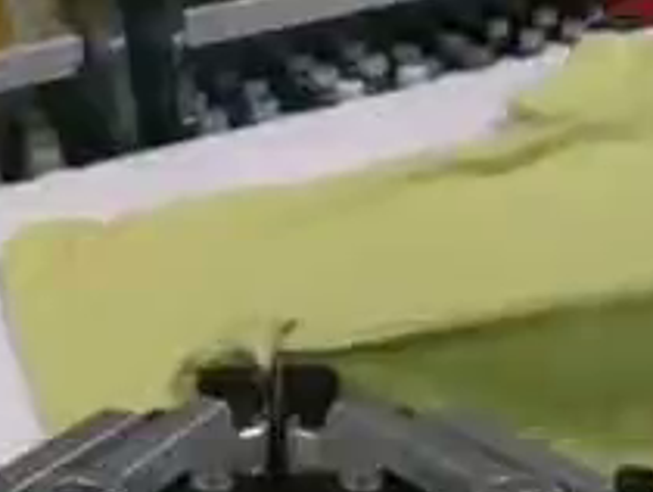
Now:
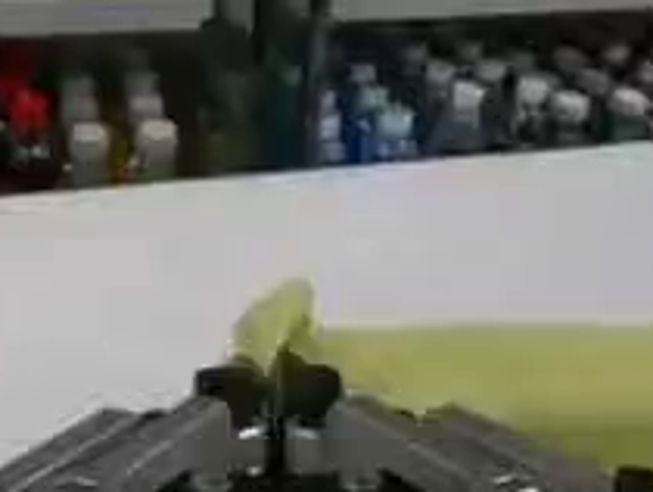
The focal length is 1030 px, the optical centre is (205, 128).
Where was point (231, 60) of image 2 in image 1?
[113, 101]
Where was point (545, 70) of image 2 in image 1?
[428, 55]
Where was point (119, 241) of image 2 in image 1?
out of view
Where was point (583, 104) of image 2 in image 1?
hidden
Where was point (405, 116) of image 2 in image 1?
hidden
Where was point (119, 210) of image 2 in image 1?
out of view
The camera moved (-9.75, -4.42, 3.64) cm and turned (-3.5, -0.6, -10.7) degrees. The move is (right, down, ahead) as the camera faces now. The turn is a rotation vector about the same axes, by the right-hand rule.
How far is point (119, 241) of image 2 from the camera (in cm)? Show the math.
Same point in image 1: out of view, so can't triangulate
Estimated depth ≈ 44.7 cm
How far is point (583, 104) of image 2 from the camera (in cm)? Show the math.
Same point in image 1: hidden, so can't triangulate
Estimated depth ≈ 118.7 cm
